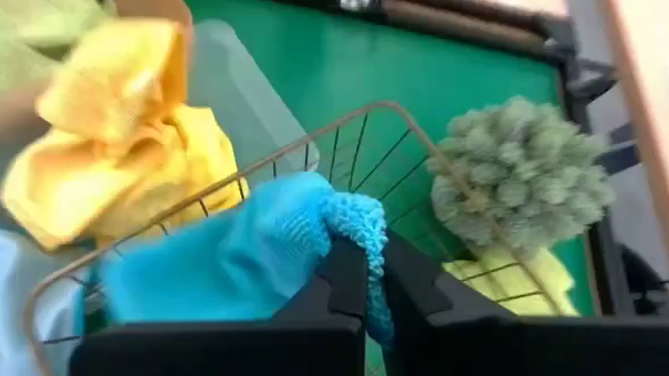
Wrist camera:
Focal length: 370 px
<question>Given pixel (556,225) and pixel (507,45), return the one closer to the camera. Answer in a sentence.</question>
<answer>Pixel (556,225) is the nearer one.</answer>
<question>What depth does the camera see pixel (348,13) at? Measure in centimeters. Tell me briefly.</question>
<answer>About 48.3 centimeters.</answer>
<question>From pixel (348,13), how far is pixel (597,278)? Measure in centimeters. Tell me briefly.</question>
<answer>43.8 centimeters</answer>
<question>How far off is pixel (126,126) from whoever took this picture? Measure in centimeters. Answer in a sentence.</question>
<answer>It's roughly 23.6 centimeters from the lens.</answer>
<question>Using depth, how far is pixel (667,206) from pixel (126,126)? Measure in centimeters. Answer in a sentence.</question>
<answer>It comes to 60.9 centimeters.</answer>
